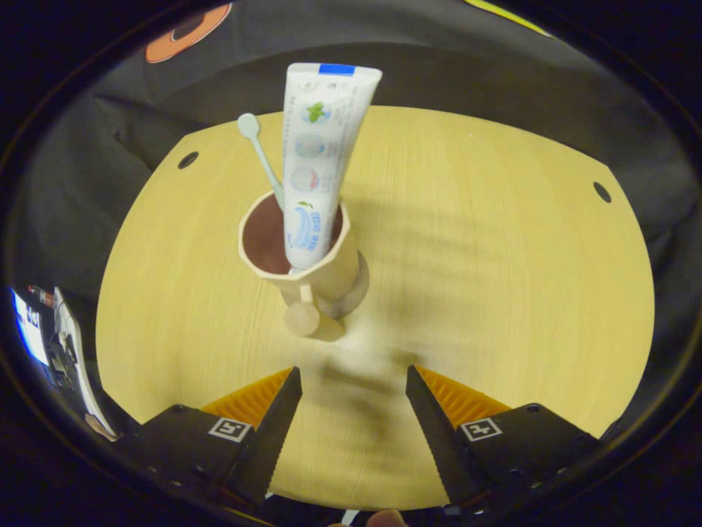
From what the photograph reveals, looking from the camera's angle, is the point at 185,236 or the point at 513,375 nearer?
the point at 513,375

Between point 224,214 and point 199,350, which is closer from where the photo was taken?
point 199,350

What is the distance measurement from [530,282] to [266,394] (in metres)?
0.289

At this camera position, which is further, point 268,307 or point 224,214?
point 224,214

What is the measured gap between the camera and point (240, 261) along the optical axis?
0.265 m

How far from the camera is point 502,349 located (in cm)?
19.8

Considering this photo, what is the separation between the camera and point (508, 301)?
0.704 feet

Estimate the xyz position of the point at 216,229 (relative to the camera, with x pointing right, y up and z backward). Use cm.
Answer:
(-18.7, 5.5, -28.7)

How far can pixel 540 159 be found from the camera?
0.278 m

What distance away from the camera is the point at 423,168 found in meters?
0.285

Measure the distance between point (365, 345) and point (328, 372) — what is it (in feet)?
0.164

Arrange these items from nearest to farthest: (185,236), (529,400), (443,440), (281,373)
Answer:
(443,440) < (281,373) < (529,400) < (185,236)

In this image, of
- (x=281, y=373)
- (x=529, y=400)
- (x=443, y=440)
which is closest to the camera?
(x=443, y=440)

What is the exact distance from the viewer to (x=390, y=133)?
0.317 metres

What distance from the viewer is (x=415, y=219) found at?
0.851 feet

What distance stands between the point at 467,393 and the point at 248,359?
221 millimetres

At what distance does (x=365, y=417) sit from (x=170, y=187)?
0.543 meters

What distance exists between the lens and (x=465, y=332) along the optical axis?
211mm

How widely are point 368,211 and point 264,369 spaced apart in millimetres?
236

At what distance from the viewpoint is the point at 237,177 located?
318mm

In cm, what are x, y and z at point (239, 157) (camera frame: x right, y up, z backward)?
(-19.5, 21.2, -33.8)

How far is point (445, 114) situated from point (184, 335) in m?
0.589

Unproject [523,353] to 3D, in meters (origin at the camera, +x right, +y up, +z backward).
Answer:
(0.192, -0.113, -0.192)
